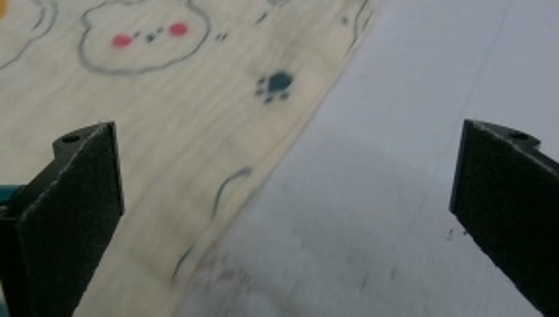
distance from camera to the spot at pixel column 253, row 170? 5.7 inches
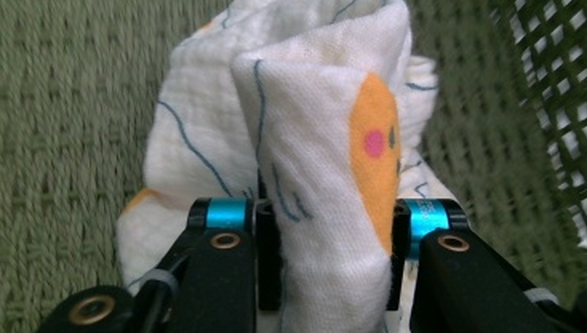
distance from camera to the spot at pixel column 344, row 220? 2.8 inches
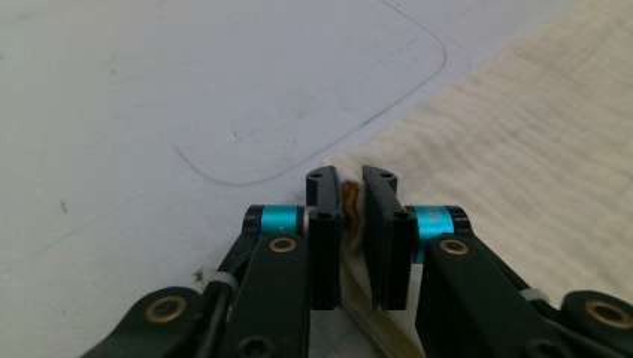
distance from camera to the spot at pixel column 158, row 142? 5.2 inches
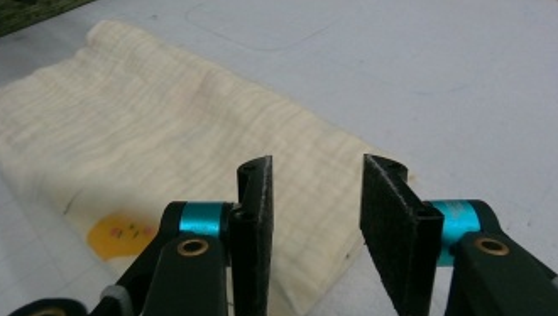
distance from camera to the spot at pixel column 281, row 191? 7.7 inches
